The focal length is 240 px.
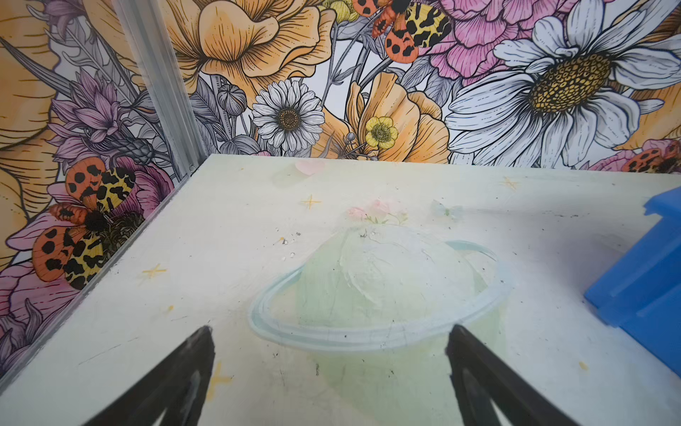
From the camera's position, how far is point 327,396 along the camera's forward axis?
175mm

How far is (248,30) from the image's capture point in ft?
1.167

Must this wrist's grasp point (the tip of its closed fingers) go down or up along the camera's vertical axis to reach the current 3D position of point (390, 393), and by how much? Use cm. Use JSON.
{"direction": "down", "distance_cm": 7.9}

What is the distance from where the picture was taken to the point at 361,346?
201 millimetres

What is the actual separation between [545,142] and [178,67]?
64.2 centimetres

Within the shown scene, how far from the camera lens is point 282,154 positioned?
0.470 m

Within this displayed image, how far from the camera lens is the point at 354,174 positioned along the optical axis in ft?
1.319

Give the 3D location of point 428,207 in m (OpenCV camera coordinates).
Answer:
(0.136, 0.002, 0.339)

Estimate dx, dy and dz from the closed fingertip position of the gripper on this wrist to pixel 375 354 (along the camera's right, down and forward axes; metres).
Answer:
(0.036, 0.063, 0.102)

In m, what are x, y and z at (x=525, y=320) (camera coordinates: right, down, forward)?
(0.178, 0.099, 0.220)

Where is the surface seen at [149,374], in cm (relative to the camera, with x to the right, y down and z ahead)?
(-5.4, 4.6, 7.0)

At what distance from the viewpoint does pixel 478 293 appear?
24.0 centimetres

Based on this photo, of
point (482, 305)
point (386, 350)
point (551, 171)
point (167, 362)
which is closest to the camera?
point (167, 362)

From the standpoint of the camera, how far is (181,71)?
1.289ft

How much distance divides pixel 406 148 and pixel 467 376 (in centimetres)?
40.7

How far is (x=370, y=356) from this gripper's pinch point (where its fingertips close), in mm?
123

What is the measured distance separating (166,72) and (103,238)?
9.85 inches

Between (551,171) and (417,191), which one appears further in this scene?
(551,171)

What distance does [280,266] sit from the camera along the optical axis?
0.259 meters

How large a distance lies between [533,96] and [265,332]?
1.629 feet

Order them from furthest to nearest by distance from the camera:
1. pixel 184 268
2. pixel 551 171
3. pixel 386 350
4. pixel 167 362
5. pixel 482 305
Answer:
pixel 551 171
pixel 184 268
pixel 482 305
pixel 386 350
pixel 167 362

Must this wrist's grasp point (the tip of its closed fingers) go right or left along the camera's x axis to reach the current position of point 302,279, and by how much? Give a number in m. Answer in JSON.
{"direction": "left", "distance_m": 0.031}

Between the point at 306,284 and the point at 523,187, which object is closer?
the point at 306,284

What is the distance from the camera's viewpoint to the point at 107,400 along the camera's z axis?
17.1 centimetres

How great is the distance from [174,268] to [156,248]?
4.4cm

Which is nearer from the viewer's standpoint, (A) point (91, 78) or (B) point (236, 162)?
(A) point (91, 78)

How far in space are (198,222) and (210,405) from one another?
0.199 m
